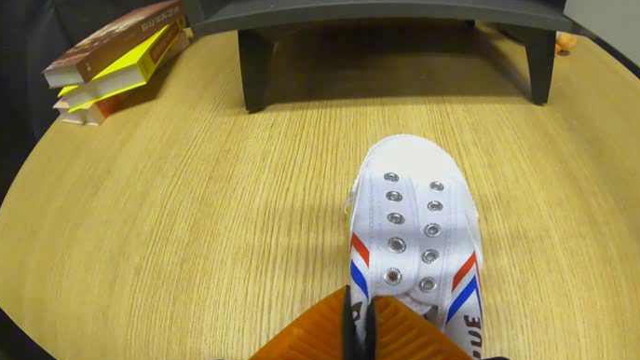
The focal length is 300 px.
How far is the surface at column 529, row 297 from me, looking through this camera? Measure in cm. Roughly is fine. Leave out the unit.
16
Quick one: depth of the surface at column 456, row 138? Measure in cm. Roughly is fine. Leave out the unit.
24
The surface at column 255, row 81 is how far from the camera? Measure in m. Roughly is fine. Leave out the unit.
0.29
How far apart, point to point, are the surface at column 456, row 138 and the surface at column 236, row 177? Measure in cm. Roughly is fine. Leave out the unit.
19
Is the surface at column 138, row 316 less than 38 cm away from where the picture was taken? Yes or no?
yes
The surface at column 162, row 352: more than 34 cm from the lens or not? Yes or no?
no
